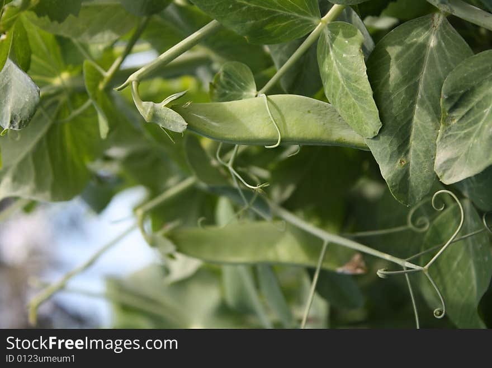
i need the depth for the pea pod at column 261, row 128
25.6 centimetres
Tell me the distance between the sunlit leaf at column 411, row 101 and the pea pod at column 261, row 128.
4.7 centimetres
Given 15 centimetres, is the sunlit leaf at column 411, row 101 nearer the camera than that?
No
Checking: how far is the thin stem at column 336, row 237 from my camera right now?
32.1 centimetres
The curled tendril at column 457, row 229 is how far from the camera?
28.0 centimetres
